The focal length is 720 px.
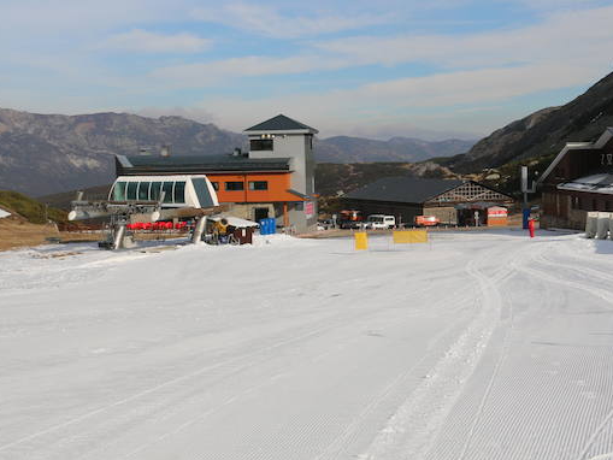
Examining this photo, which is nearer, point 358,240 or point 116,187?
point 358,240

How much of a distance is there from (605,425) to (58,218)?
5584 centimetres

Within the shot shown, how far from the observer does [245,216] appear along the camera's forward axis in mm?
57325

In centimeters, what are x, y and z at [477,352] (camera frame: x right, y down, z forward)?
(322, 229, 1346)

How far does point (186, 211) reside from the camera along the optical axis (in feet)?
131

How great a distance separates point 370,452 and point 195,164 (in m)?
51.8

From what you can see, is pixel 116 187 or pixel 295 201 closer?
pixel 116 187

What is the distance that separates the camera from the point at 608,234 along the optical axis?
35642mm

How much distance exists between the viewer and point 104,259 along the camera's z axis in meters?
33.1

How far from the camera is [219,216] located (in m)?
42.6

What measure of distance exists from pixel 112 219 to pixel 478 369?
29314 mm

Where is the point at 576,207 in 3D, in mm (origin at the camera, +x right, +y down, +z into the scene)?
(19571, -1626, 51214)

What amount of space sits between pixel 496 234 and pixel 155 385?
3699cm

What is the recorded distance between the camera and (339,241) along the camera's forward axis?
41280 millimetres

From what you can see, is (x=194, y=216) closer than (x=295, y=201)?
Yes

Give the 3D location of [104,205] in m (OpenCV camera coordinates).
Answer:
(-10.71, -1.34, 38.70)

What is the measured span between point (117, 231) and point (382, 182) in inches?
1725

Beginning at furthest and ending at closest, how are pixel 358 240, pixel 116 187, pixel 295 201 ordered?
pixel 295 201 > pixel 116 187 > pixel 358 240

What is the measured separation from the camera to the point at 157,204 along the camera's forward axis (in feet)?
130

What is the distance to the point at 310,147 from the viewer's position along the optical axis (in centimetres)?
6080

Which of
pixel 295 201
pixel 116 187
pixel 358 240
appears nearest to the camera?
pixel 358 240

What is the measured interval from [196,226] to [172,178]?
12.0ft

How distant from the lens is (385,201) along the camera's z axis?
6816 centimetres
